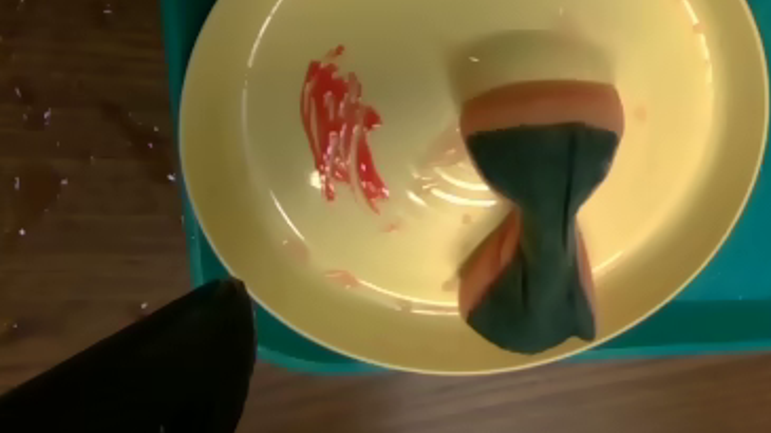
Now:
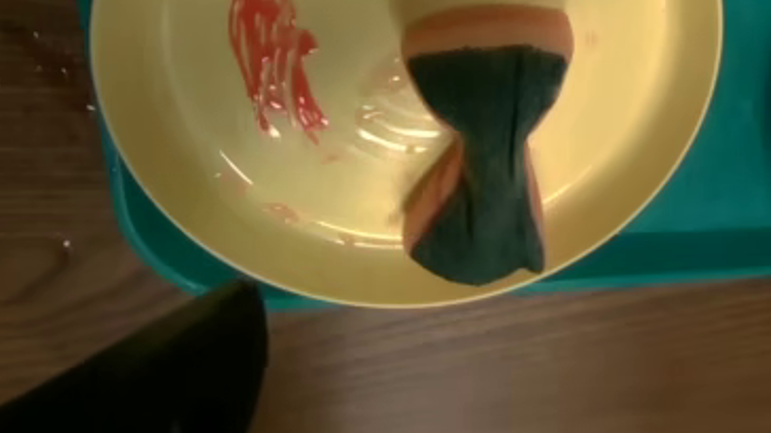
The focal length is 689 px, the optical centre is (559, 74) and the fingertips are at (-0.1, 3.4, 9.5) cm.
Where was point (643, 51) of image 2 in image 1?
[691, 124]
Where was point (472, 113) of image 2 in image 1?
[528, 185]
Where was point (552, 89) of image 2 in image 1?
[604, 163]
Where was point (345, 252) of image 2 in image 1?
[402, 318]
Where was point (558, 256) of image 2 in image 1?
[610, 324]
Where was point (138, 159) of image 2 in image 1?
[213, 226]
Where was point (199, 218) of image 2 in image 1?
[266, 283]
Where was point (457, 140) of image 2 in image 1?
[514, 211]
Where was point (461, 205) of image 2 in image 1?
[517, 274]
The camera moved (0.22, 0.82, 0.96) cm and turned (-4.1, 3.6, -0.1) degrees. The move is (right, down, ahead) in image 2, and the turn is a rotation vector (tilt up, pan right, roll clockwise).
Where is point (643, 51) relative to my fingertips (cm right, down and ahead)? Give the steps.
In image 1: (691, 124)
Lens distortion: small
Corrected for the turn = (691, 124) rotated by (4.1, -3.6, 0.1) degrees = (646, 75)
Parallax in y = 75 - 51 = 24 px
Pixels from centre = 75 - 74 = 1 px
Depth = (focal length · move down - pixels from centre · move ahead) / parallax = (689 · 0.82 - 1 · 0.96) / 24 = (564.98 - 0.96) / 24 = 564.02 / 24 = 23.5 cm
Right of the camera = (x - centre x) · depth / focal length = (643 - 559) · 23.5 / 689 = 2.9 cm
Down from the camera = (y - centre y) · depth / focal length = (51 - 74) · 23.5 / 689 = -0.8 cm
From the fingertips = (right, down, depth) - fingertips = (2.9, -0.8, 23.5) - (-0.1, 3.4, 9.5) = (3.0, -4.2, 14.0) cm
If I closed now, would that point be between the fingertips? no
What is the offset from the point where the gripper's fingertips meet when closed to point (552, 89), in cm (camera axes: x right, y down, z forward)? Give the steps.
In image 1: (604, 163)
Lens distortion: small
Corrected for the turn = (604, 163) rotated by (4.1, -3.6, 0.1) degrees = (560, 113)
Parallax in y = 113 - 89 = 24 px
Pixels from centre = 113 - 74 = 39 px
Depth = (focal length · move down - pixels from centre · move ahead) / parallax = (689 · 0.82 - 39 · 0.96) / 24 = (564.98 - 37.44) / 24 = 527.54 / 24 = 22.0 cm
Right of the camera = (x - centre x) · depth / focal length = (552 - 559) · 22.0 / 689 = -0.2 cm
Down from the camera = (y - centre y) · depth / focal length = (89 - 74) · 22.0 / 689 = 0.5 cm
From the fingertips = (right, down, depth) - fingertips = (-0.2, 0.5, 22.0) - (-0.1, 3.4, 9.5) = (-0.1, -2.9, 12.5) cm
If I closed now, would that point be between the fingertips? no
